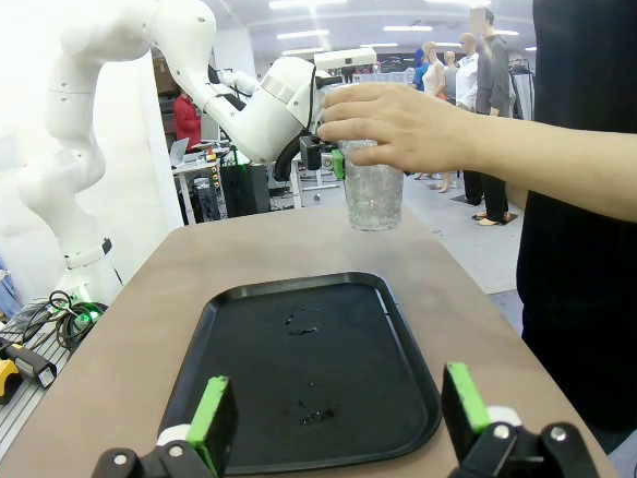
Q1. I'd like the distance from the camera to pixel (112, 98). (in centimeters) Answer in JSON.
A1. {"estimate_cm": 167.9}

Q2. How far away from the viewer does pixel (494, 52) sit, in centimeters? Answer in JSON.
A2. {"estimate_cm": 269.1}

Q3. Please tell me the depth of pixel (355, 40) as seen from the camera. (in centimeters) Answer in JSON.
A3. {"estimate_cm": 511.0}

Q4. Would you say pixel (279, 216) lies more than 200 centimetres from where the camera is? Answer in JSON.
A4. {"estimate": false}

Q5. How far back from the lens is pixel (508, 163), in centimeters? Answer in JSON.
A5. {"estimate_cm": 31.4}

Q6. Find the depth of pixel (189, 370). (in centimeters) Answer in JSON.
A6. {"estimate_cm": 40.1}

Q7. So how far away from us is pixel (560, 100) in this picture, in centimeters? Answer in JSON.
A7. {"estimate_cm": 38.7}

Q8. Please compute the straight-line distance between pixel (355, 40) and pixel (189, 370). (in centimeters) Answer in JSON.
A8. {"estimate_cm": 558.3}

